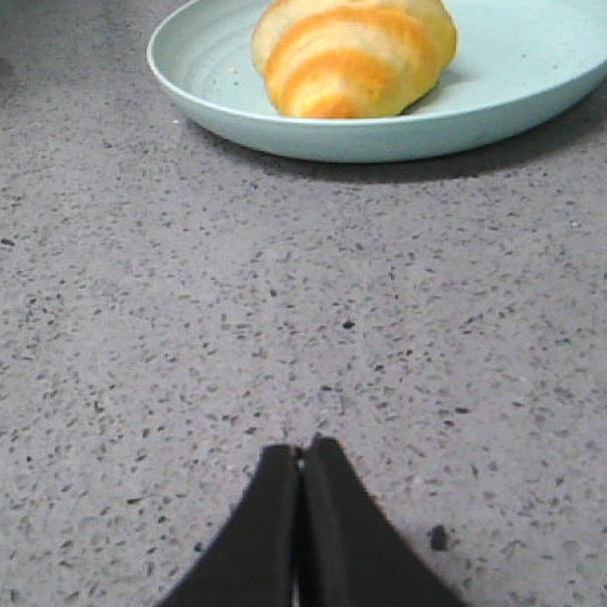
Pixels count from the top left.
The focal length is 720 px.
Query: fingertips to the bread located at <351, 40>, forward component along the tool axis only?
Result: 7.1 inches
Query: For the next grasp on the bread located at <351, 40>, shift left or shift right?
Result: Right
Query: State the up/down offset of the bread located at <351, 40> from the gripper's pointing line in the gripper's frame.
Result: Up by 2.6 inches
